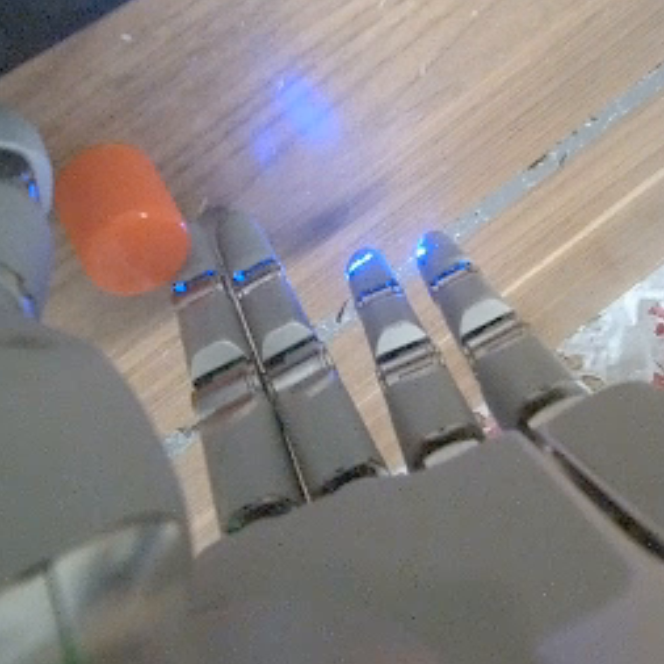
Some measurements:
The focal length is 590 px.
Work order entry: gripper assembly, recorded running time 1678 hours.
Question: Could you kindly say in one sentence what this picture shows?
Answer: The picture shows a grey robotic hand held over a wooden surface beside a small orange cylindrical object.

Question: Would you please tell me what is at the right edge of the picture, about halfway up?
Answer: It is a crinkled, whitish, plastic-looking item with some red markings.

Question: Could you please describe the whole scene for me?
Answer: A grey robotic hand with jointed fingers reaches over a wooden surface with light grain, and blue light glints on its fingertips. A rounded orange object sits near the fingers, and a worn greyish strip runs diagonally across the wood. Part of a crinkled, whitish plastic-looking item with red markings shows at the side.

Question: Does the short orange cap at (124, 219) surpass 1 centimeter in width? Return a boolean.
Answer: True

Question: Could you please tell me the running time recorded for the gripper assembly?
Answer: The recorded running time is 1678 hours.

